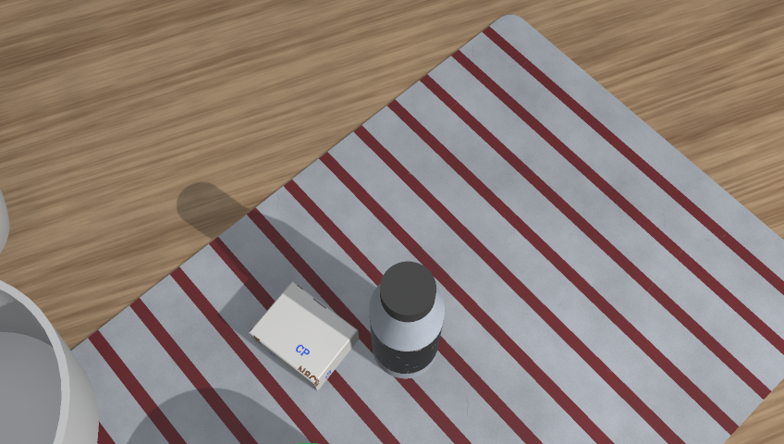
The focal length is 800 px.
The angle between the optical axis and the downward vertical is 23°.
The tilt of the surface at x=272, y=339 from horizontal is 0°.
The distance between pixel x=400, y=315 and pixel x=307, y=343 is 11.3 cm.
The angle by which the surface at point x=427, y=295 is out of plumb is 90°.
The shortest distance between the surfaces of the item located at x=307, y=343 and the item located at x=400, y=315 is 0.9 cm.
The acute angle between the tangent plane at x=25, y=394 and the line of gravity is 90°.
